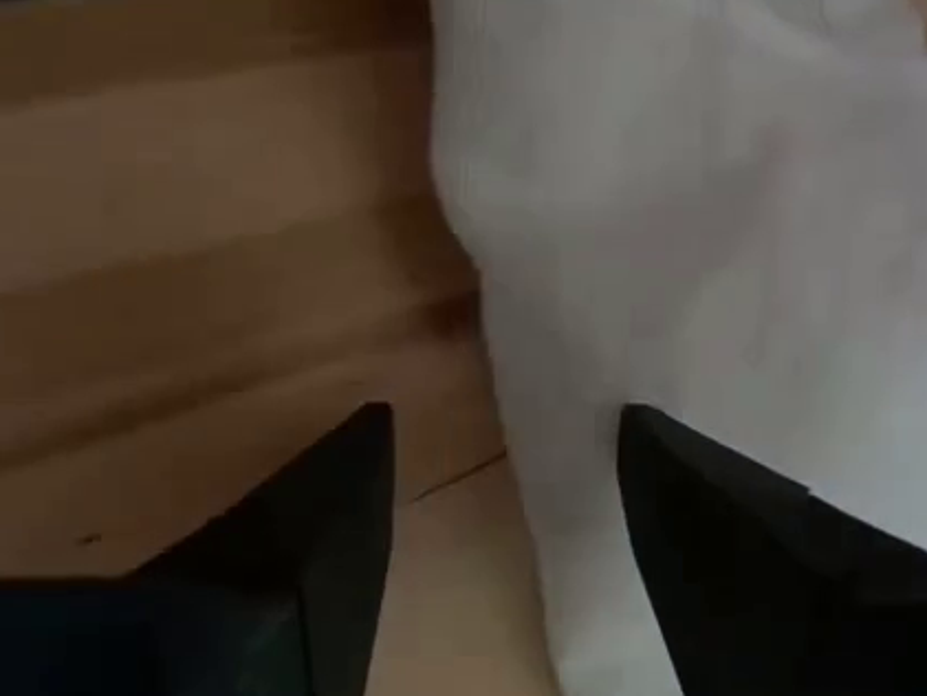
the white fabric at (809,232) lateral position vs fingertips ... Right 6 cm.
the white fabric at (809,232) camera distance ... 15 cm.
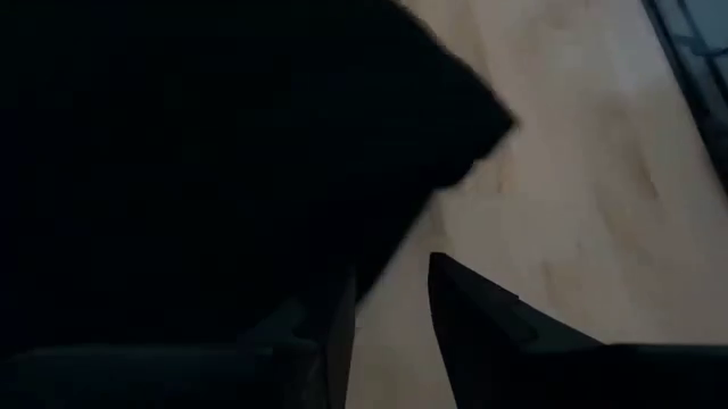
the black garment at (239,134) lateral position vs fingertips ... Left 6 cm.
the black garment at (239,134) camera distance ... 15 cm.
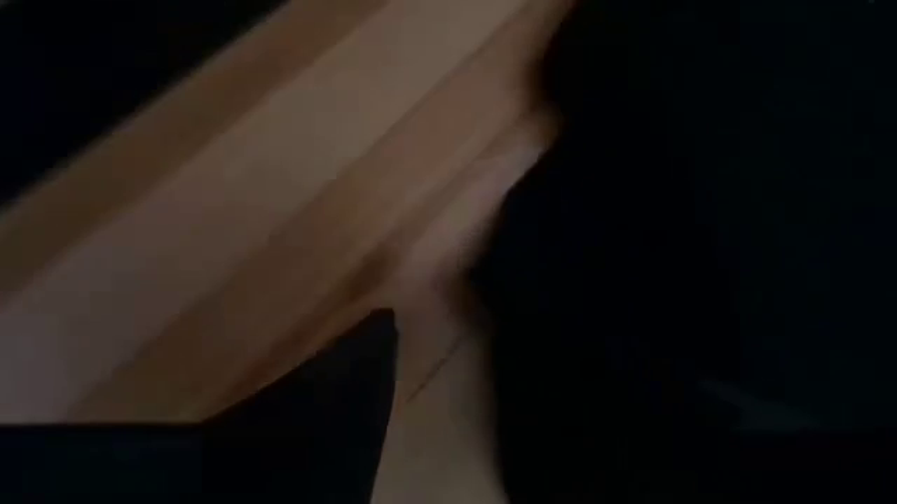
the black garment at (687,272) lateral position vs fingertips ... Right 5 cm.
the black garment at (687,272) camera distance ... 12 cm.
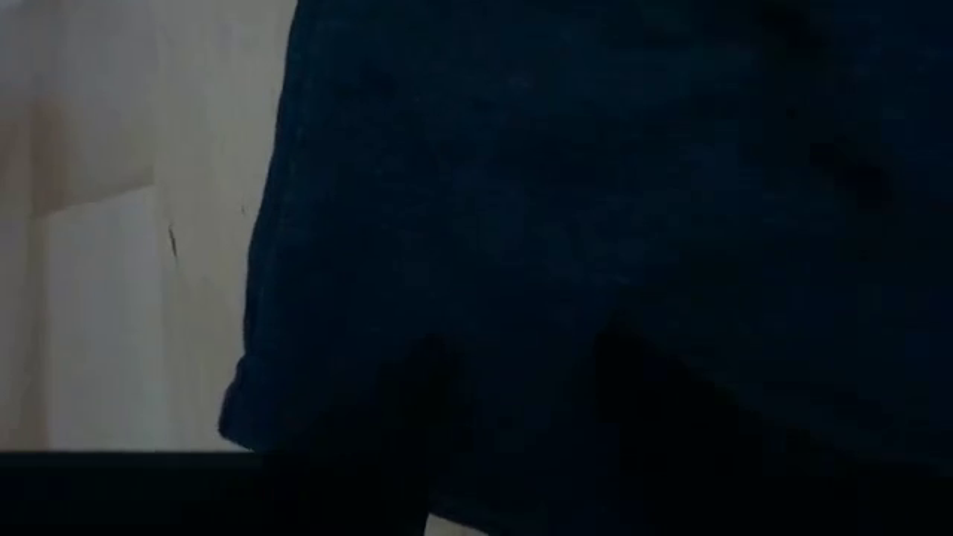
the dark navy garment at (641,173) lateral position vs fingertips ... Right 3 cm.
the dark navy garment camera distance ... 11 cm.
